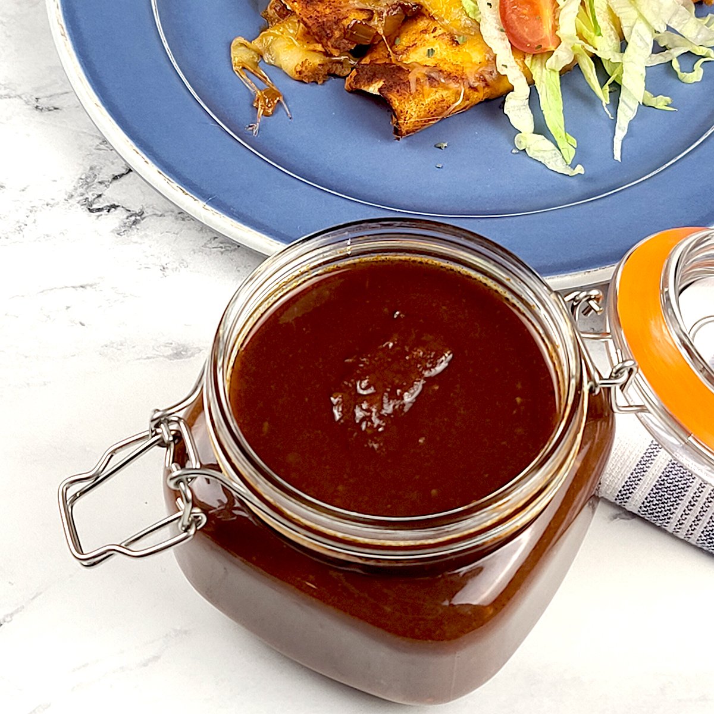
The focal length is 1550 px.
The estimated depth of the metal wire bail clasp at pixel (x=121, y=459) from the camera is 41.6 centimetres.
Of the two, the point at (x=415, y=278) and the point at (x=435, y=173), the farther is the point at (x=435, y=173).
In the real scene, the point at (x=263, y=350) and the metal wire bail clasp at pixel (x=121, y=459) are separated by 4.8 centimetres, point to point.
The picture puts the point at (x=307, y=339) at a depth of 41.8 centimetres.
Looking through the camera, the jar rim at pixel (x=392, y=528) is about 37.7 centimetres away.
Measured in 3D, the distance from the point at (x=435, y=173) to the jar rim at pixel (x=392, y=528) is 23.7 centimetres.
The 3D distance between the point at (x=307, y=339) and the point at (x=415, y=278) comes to 3.7 centimetres.
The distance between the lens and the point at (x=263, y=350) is 41.8 centimetres.
